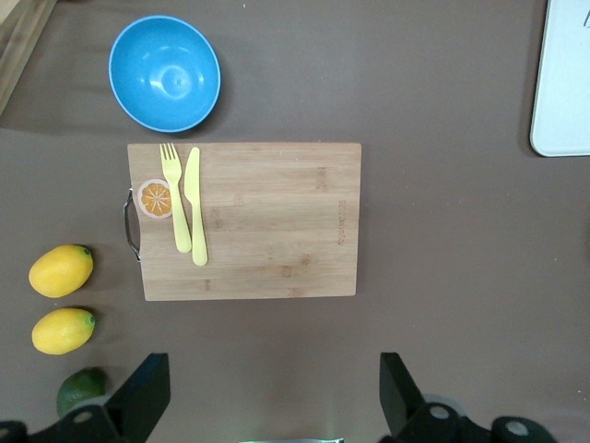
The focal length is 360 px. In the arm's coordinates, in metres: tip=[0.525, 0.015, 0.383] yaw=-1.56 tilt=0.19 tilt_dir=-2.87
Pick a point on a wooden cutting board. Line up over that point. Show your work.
Wooden cutting board: pixel (279, 202)
Spot straight below the gripper: (277, 199)
Offset right in the picture ≈ 0.003 m
Offset up in the picture ≈ -0.005 m
Picture right, in the arm's axes = (cos(yaw), sin(yaw)) = (cos(-1.56), sin(-1.56)) = (0.011, -1.000)
Picture up, in the arm's axes = (-sin(yaw), cos(yaw)) = (1.000, 0.011)
Move = offset right * picture right + offset up * picture up = 0.003 * (0.011, -1.000) + (-0.005) * (1.000, 0.011) = (-0.005, -0.003) m
Goal = tip + move = (0.525, 0.015) + (-0.005, -0.003) = (0.520, 0.012) m
Length of the move = sqrt((-0.005)^2 + (-0.003)^2) = 0.006 m
Lined up to begin with (within 0.02 m)? 0.006 < 0.02, so yes
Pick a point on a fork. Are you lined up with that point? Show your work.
Fork: pixel (171, 161)
Spot straight below the gripper: (277, 199)
Offset right in the picture ≈ -0.145 m
Offset up in the picture ≈ 0.058 m
Picture right, in the arm's axes = (cos(yaw), sin(yaw)) = (cos(-1.56), sin(-1.56)) = (0.011, -1.000)
Picture up, in the arm's axes = (-sin(yaw), cos(yaw)) = (1.000, 0.011)
Move = offset right * picture right + offset up * picture up = -0.145 * (0.011, -1.000) + 0.058 * (1.000, 0.011) = (0.056, 0.146) m
Goal = tip + move = (0.525, 0.015) + (0.056, 0.146) = (0.581, 0.161) m
Length of the move = sqrt(0.056^2 + 0.146^2) = 0.156 m
Lined up (within 0.02 m)? 0.156 >= 0.02, so no
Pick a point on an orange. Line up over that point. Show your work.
Orange: pixel (154, 202)
Spot straight below the gripper: (277, 199)
Offset right in the picture ≈ -0.175 m
Offset up in the picture ≈ 0.002 m
Picture right, in the arm's axes = (cos(yaw), sin(yaw)) = (cos(-1.56), sin(-1.56)) = (0.011, -1.000)
Picture up, in the arm's axes = (-sin(yaw), cos(yaw)) = (1.000, 0.011)
Move = offset right * picture right + offset up * picture up = -0.175 * (0.011, -1.000) + 0.002 * (1.000, 0.011) = (0.000, 0.175) m
Goal = tip + move = (0.525, 0.015) + (0.000, 0.175) = (0.525, 0.190) m
Length of the move = sqrt(0.000^2 + 0.175^2) = 0.175 m
Lined up to begin with (within 0.02 m)? 0.175 >= 0.02, so no
